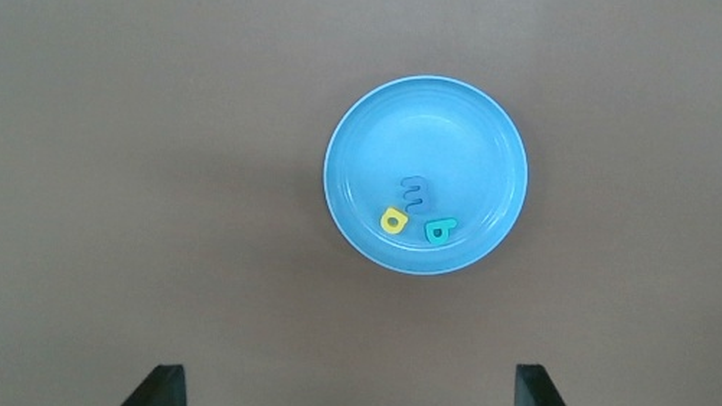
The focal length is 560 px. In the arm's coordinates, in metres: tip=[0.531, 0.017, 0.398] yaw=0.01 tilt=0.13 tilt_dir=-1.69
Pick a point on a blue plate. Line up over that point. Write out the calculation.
Blue plate: pixel (427, 108)
Spot straight below the gripper: (383, 143)
Offset right in the image ≈ 0.043 m
Offset up in the image ≈ 0.035 m
Image right, in the arm's axes = (cos(yaw), sin(yaw)) = (cos(0.01), sin(0.01)) = (1.000, 0.010)
Image up, in the arm's axes = (-sin(yaw), cos(yaw)) = (-0.010, 1.000)
Move = offset right × image right + offset up × image up = 0.043 × (1.000, 0.010) + 0.035 × (-0.010, 1.000) = (0.043, 0.035) m
Target = tip + move = (0.531, 0.017) + (0.043, 0.035) = (0.574, 0.052) m
Length of the move = √(0.043² + 0.035²) = 0.055 m
Lined up before the move (within 0.02 m)? 0.055 ≥ 0.02, so no
